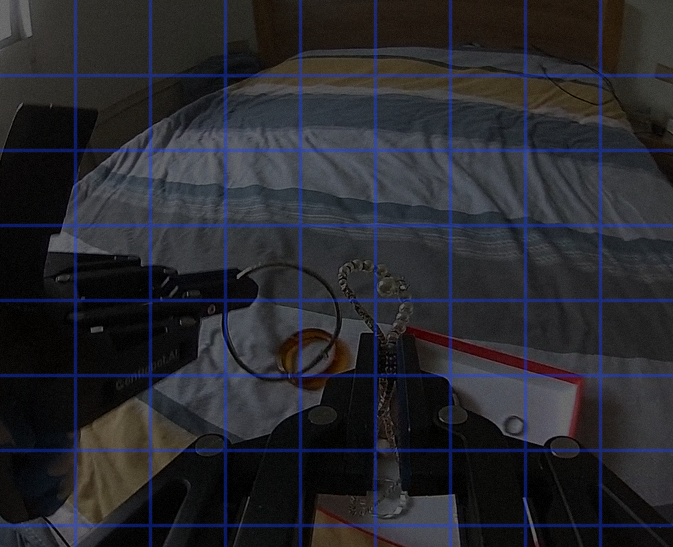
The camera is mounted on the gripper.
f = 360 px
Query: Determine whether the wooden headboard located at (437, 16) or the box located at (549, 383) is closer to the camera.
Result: The box.
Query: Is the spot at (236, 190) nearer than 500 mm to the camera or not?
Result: No.
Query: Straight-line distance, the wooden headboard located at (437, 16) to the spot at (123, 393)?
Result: 1748 mm.
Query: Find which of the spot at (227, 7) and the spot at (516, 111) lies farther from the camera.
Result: The spot at (227, 7).
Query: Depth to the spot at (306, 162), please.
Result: 757 mm.
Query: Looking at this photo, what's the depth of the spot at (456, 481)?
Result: 64 mm.
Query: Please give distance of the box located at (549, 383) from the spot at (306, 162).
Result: 636 mm.
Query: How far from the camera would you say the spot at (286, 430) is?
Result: 76 mm.
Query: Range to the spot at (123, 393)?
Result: 99 mm.
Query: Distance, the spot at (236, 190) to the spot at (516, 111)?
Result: 865 mm.
